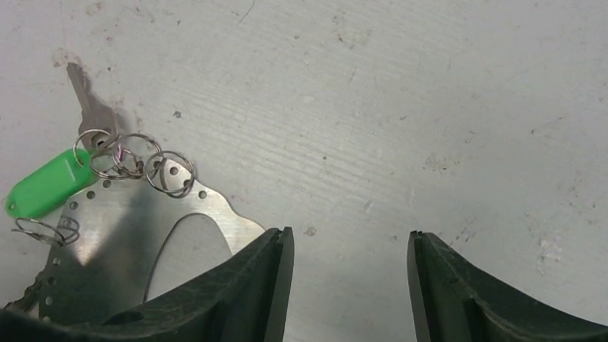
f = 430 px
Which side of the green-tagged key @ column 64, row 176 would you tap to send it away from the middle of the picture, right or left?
right

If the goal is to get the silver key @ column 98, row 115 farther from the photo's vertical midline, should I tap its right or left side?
right

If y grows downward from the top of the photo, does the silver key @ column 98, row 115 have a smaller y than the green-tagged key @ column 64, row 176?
yes

